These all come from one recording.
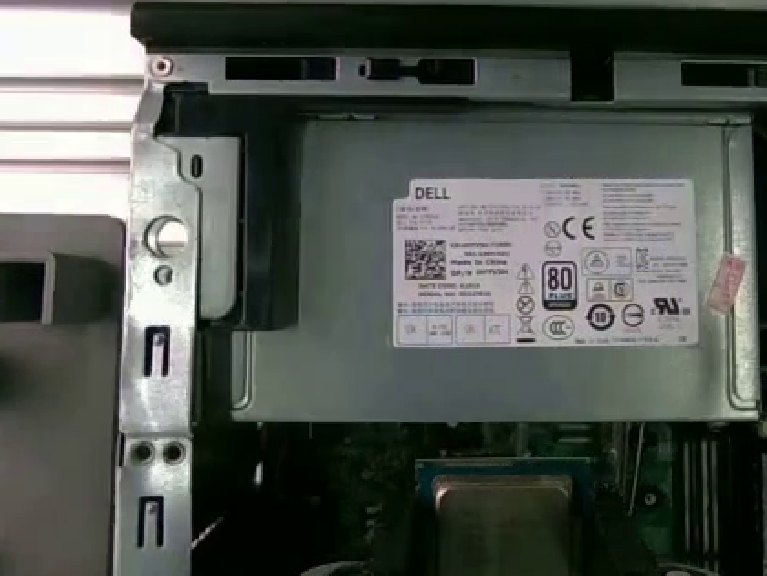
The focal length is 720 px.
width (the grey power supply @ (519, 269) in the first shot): 78 mm.
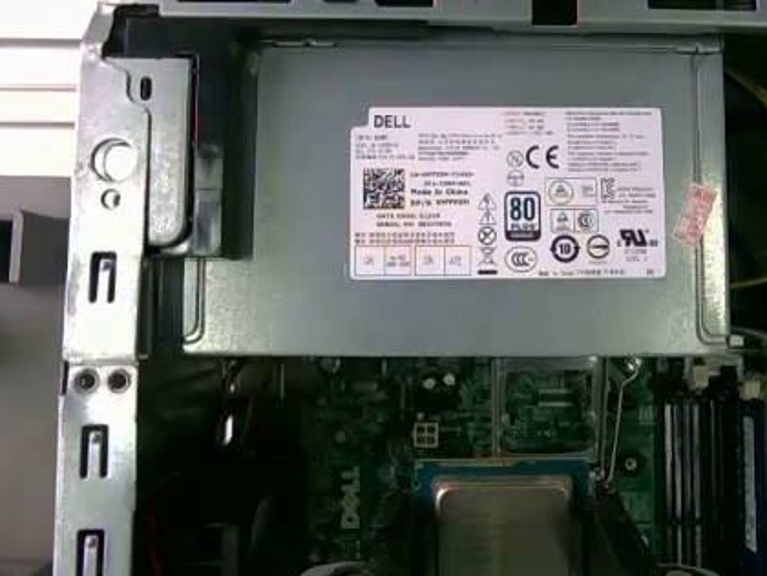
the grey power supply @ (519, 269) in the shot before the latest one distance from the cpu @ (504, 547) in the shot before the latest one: 66 mm.
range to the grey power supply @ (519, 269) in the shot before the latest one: 184 mm.
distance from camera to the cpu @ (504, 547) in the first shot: 150 mm.
